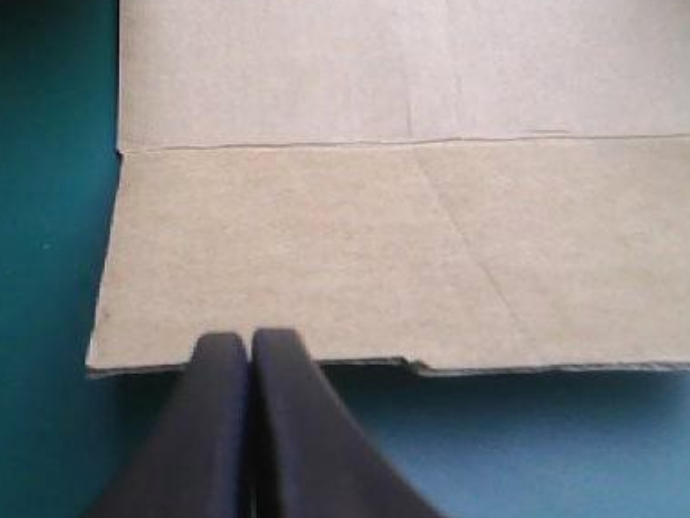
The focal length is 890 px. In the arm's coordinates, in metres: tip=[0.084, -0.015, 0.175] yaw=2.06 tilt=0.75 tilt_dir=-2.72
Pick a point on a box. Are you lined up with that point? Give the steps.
Box: at (428, 8)
Where the gripper would land, going straight down: (223, 450)
Gap right in the image ≈ 0.060 m
Gap up in the image ≈ 0.117 m
Image right, in the arm's axes = (cos(yaw), sin(yaw)) = (cos(2.06), sin(2.06)) = (-0.470, 0.883)
Image up, in the arm's axes = (-sin(yaw), cos(yaw)) = (-0.883, -0.470)
Move = gap right · image right + gap up · image up = 0.060 · (-0.470, 0.883) + 0.117 · (-0.883, -0.470) = (-0.132, -0.002) m
New position = tip + move = (0.084, -0.015) + (-0.132, -0.002) = (-0.048, -0.017) m
Length of the move = √((-0.132)² + (-0.002)²) = 0.132 m
Lined up (within 0.02 m)? 0.132 ≥ 0.02, so no
